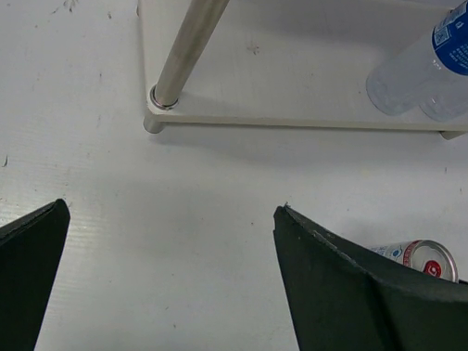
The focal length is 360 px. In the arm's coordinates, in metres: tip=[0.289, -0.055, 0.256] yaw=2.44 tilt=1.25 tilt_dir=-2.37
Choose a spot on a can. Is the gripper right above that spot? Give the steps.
Can: at (429, 257)
Going straight down, the gripper lands at: (111, 265)
Gap right in the picture ≈ 0.261 m
Gap up in the picture ≈ 0.004 m
Picture right, in the arm's axes = (cos(yaw), sin(yaw)) = (cos(2.44), sin(2.44)) = (-0.764, 0.645)
Picture up, in the arm's axes = (-sin(yaw), cos(yaw)) = (-0.645, -0.764)
Move = gap right × picture right + gap up × picture up = 0.261 × (-0.764, 0.645) + 0.004 × (-0.645, -0.764) = (-0.202, 0.165) m
New position = tip + move = (0.289, -0.055) + (-0.202, 0.165) = (0.087, 0.110) m
Length of the move = √((-0.202)² + 0.165²) = 0.261 m
Lined up (within 0.02 m)? 0.261 ≥ 0.02, so no
